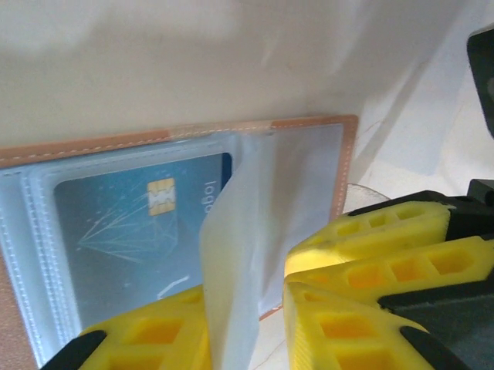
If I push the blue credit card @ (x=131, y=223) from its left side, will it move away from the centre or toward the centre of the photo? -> Toward the centre
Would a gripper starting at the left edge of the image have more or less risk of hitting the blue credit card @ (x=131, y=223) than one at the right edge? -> More
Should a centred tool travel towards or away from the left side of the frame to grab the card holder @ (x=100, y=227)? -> Towards
